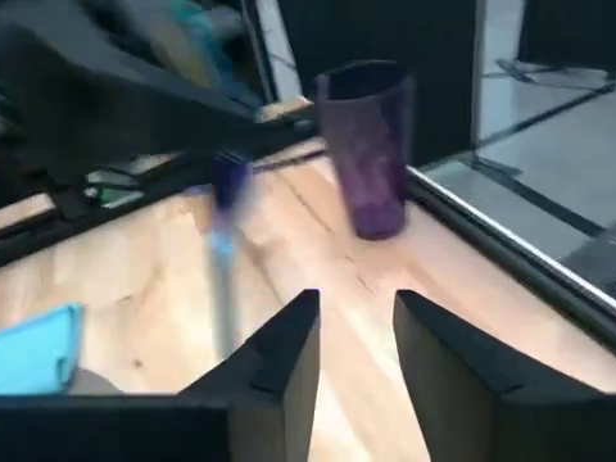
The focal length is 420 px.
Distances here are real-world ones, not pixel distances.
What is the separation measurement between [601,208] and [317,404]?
1707 millimetres

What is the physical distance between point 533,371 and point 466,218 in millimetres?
366

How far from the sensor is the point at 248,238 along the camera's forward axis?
0.48 metres

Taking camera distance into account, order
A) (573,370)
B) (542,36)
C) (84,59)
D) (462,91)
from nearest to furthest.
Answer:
1. (84,59)
2. (573,370)
3. (462,91)
4. (542,36)

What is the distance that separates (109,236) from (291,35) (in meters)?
1.04

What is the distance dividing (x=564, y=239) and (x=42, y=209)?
157.9 cm

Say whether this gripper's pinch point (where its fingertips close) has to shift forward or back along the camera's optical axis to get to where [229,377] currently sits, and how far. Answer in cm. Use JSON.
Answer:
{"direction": "back", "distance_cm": 4.8}

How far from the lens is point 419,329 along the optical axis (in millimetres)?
85

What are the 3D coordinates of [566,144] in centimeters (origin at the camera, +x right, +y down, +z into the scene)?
(123.6, -41.4, 195.0)

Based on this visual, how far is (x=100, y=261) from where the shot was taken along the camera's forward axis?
51.0 cm

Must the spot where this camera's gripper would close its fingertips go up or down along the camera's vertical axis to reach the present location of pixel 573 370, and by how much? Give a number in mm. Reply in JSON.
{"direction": "down", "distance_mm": 78}

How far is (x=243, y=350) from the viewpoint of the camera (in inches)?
2.75

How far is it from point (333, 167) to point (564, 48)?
269.7cm

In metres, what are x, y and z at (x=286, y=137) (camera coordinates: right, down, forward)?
(-0.032, -0.143, 0.639)

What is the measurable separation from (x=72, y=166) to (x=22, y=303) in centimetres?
42.2

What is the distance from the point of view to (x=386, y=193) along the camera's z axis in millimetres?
394

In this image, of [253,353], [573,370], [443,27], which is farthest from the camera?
[443,27]

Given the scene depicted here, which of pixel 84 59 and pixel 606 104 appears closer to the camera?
pixel 84 59

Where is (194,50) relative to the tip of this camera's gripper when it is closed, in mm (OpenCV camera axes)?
(-53, -83, 39)

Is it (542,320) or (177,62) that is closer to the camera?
(177,62)

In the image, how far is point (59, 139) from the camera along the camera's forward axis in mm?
140

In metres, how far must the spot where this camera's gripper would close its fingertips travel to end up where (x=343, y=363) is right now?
0.23

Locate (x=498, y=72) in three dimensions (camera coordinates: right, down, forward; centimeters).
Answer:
(128.5, -106.8, 276.5)

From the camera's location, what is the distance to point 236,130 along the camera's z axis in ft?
0.43

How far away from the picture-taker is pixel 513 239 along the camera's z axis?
0.37 metres

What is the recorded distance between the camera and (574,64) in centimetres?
241.2
